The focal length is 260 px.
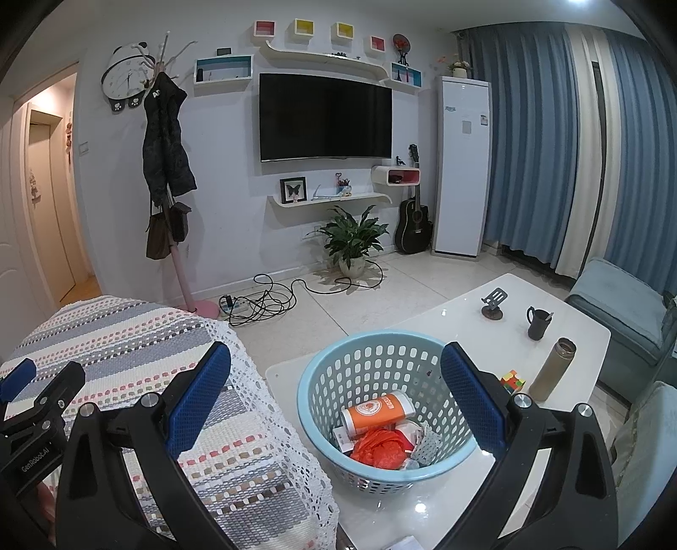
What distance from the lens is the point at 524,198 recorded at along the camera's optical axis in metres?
1.90

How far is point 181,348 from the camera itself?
291 millimetres

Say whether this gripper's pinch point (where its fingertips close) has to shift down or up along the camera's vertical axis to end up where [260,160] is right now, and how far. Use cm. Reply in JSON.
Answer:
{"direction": "up", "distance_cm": 79.8}

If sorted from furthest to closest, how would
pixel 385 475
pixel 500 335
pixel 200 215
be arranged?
pixel 200 215 → pixel 500 335 → pixel 385 475

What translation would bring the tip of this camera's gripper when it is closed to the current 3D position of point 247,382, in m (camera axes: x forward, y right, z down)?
(0.134, -0.103, 0.083)

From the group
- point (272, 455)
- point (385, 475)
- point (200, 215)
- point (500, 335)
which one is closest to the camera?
point (272, 455)

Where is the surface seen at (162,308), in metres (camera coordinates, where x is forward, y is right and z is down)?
(0.360, -0.291, 0.055)

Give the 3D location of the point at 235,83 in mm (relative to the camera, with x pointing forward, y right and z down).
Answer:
(1273, -671, -1260)

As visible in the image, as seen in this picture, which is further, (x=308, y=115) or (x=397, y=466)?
(x=308, y=115)

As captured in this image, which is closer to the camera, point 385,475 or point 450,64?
point 385,475

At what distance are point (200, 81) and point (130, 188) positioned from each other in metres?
0.82

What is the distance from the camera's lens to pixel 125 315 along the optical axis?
334 millimetres

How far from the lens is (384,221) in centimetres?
230.6

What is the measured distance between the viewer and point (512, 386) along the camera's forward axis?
520 millimetres

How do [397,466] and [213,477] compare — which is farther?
[397,466]

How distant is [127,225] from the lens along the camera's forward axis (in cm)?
129.0

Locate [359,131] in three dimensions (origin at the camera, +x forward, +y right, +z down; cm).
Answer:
(178.9, 16.1, -110.8)

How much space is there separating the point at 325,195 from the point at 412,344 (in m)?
1.69

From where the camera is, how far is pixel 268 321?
1.54 meters

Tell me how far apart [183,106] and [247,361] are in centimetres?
171.9

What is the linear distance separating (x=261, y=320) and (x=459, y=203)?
193.0cm

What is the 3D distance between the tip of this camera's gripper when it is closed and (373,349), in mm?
337

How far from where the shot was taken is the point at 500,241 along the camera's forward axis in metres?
2.28

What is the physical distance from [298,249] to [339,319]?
0.71 m

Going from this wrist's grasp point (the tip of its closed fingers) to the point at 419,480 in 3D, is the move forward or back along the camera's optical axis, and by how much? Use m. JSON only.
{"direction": "forward", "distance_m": 0.076}

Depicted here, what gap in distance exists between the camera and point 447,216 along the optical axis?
224.1cm

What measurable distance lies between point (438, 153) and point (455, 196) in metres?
0.56
